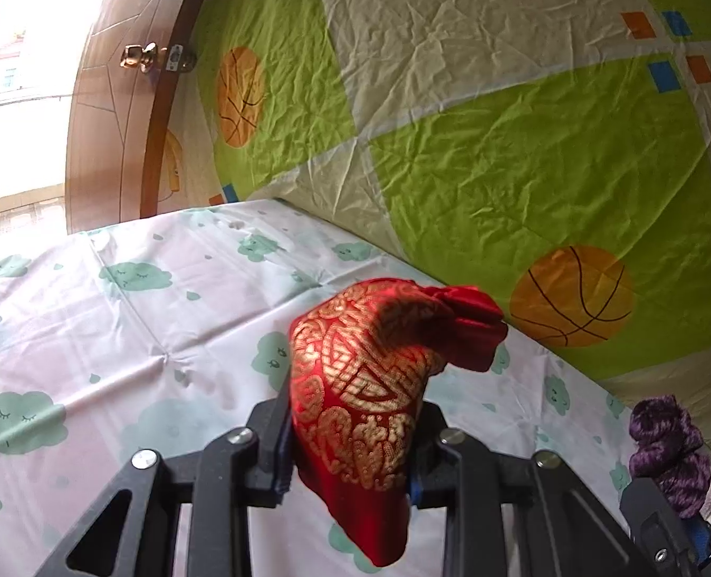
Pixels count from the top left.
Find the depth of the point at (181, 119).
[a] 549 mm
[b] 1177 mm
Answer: a
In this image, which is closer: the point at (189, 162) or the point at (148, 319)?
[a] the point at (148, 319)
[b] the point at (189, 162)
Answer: a
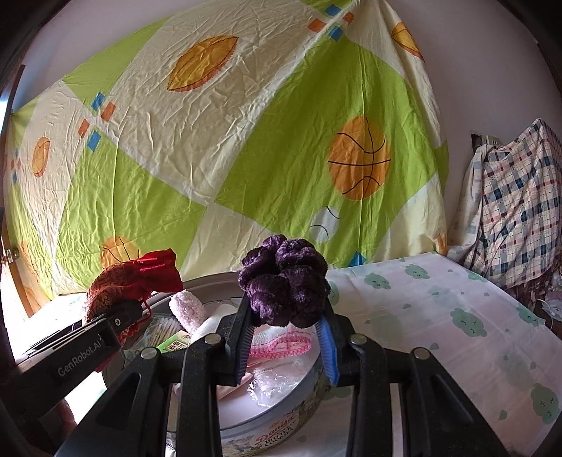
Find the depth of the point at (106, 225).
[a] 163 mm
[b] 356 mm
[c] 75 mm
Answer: b
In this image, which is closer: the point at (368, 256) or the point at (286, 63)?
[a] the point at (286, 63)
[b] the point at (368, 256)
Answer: a
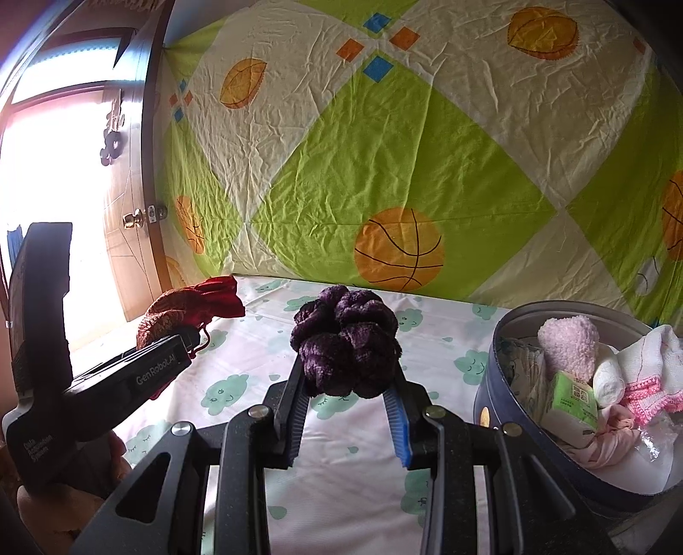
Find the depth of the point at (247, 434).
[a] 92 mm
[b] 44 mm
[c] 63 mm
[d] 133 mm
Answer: c
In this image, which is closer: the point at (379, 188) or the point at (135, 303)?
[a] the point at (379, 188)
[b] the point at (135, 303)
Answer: a
